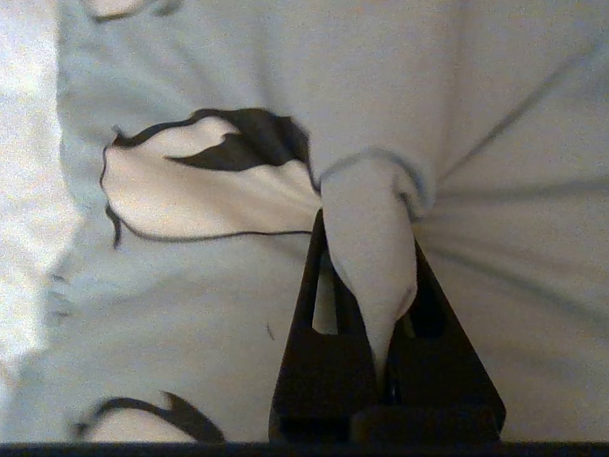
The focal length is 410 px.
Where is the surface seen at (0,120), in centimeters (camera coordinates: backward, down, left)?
(-47.0, -11.7, 33.0)

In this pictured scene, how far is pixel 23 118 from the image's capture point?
46.7 centimetres

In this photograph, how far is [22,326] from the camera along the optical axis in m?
0.414

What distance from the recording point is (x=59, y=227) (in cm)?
43.2

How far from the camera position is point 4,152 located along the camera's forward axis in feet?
1.513

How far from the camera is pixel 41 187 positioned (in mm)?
446

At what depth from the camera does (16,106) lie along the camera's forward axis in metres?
0.471

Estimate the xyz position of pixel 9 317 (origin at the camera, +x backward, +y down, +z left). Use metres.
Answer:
(-0.418, 0.086, 0.286)

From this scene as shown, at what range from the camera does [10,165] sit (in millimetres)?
457

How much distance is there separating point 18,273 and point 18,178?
10.2cm

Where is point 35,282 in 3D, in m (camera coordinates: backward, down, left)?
(-0.422, 0.053, 0.264)

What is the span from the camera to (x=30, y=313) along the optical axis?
416 mm

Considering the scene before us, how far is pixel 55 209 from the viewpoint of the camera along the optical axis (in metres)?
0.437
